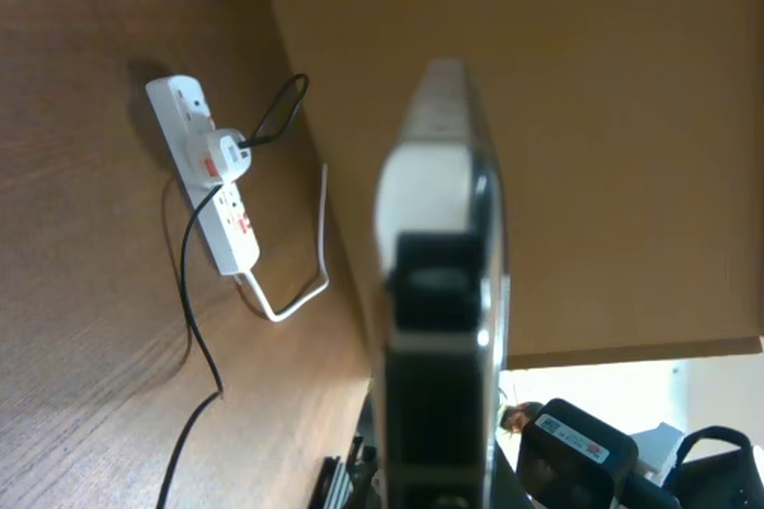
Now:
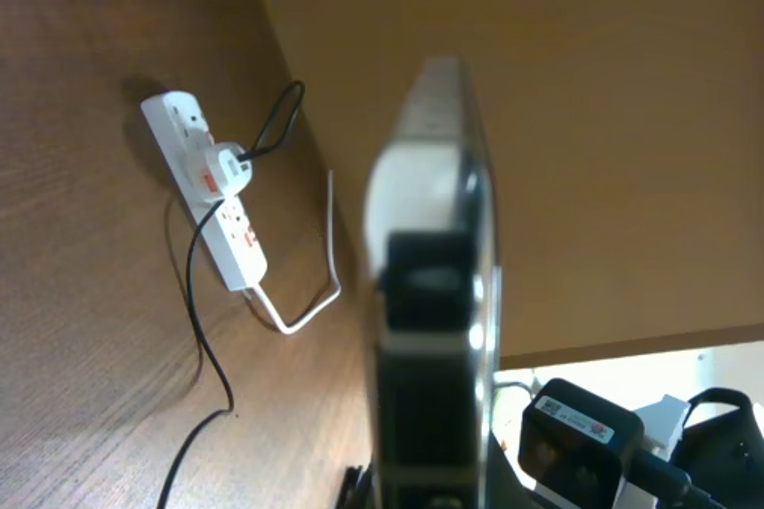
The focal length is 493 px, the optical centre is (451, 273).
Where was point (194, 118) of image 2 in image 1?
[197, 103]
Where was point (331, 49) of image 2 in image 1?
[333, 44]
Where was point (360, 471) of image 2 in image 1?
[337, 462]
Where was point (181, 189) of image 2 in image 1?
[181, 172]
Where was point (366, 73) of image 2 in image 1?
[366, 70]
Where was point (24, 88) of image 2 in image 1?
[35, 62]
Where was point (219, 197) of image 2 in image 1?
[218, 182]
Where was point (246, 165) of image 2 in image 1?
[246, 152]
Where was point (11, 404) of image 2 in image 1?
[7, 369]
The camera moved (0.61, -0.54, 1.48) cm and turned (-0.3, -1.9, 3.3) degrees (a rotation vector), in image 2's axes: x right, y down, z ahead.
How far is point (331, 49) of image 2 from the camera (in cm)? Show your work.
Match in image 1: (333, 44)
Lens distortion: small
With the camera's turn undone = (333, 44) rotated by (0.3, 1.9, -3.3) degrees = (337, 49)
Shift in x = 337 - 331 = 6 px, too small to triangulate
Estimated depth ≈ 80.0 cm
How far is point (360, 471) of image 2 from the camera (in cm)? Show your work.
Match in image 1: (337, 462)
Lens distortion: small
With the camera's turn undone = (337, 462) rotated by (0.3, 1.9, -3.3) degrees = (365, 464)
Shift in y = 464 - 471 = -7 px, too small to triangulate
Estimated depth ≈ 76.1 cm
